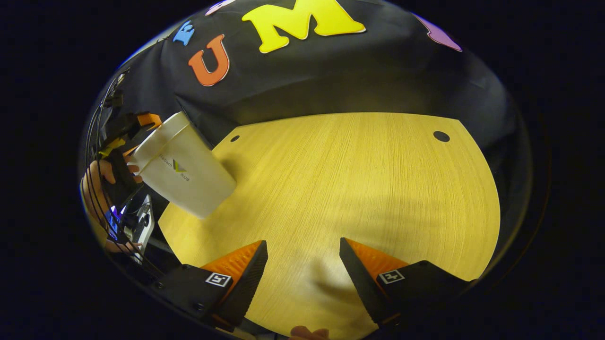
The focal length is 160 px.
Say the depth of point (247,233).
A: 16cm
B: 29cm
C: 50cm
B
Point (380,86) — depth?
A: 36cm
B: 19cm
A
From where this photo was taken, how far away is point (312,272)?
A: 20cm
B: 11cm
A
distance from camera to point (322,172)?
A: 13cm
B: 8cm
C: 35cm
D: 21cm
C
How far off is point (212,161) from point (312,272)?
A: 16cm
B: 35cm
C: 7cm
B
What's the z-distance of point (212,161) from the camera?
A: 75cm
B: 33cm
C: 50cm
B
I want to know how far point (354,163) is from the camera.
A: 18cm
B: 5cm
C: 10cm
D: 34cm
D
